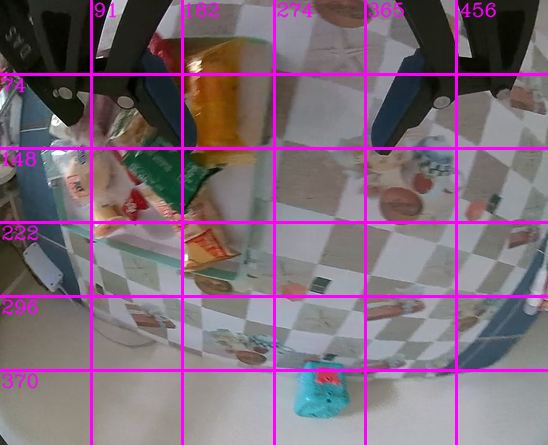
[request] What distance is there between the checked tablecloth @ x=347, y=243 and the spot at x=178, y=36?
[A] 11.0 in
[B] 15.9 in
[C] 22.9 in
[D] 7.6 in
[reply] A
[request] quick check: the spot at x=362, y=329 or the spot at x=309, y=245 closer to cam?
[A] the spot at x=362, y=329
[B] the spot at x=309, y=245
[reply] B
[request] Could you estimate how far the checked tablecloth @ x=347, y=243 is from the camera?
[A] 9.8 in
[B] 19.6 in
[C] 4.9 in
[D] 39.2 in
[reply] A
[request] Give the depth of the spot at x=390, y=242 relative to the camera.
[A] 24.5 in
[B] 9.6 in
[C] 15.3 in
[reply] B
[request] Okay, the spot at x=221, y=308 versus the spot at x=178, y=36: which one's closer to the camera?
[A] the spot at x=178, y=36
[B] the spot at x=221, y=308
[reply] A
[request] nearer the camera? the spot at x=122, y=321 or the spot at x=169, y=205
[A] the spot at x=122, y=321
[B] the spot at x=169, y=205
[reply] B
